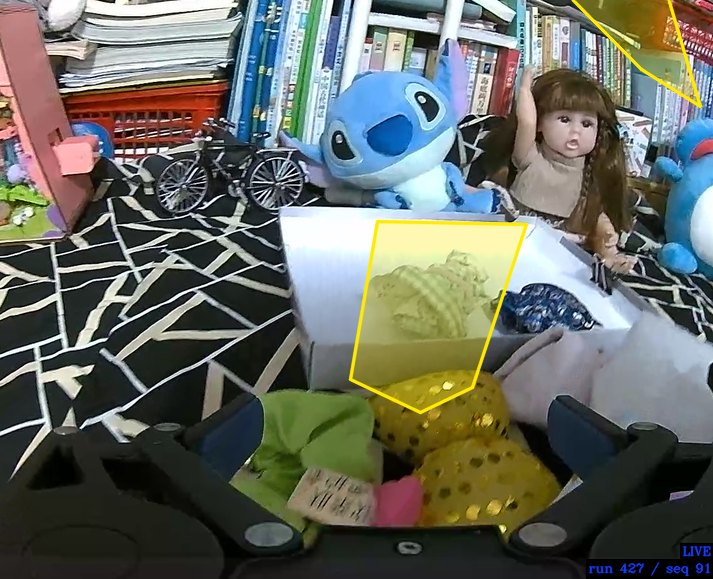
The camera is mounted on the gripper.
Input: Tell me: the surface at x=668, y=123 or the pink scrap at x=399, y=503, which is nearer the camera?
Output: the pink scrap at x=399, y=503
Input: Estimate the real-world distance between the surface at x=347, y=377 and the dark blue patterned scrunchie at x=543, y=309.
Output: around 16.5cm
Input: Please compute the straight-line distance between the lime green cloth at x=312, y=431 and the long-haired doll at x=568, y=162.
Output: around 46.6cm
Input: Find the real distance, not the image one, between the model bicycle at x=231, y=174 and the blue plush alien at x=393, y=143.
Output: around 19.8cm
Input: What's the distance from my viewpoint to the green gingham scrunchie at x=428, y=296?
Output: around 29.1cm
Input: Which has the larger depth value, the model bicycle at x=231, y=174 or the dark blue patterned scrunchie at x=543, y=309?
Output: the model bicycle
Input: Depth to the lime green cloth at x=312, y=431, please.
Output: around 18.9cm
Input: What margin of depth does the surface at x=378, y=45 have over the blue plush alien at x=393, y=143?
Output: around 8.4cm
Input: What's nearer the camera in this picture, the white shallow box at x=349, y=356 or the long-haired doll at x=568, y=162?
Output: the white shallow box
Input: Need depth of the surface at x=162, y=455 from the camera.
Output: around 8.0cm
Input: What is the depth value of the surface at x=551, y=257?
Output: around 48.1cm
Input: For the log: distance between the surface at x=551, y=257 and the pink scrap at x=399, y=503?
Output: around 38.5cm
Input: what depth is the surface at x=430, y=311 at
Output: around 29.9cm
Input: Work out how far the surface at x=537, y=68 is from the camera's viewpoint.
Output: around 59.6cm
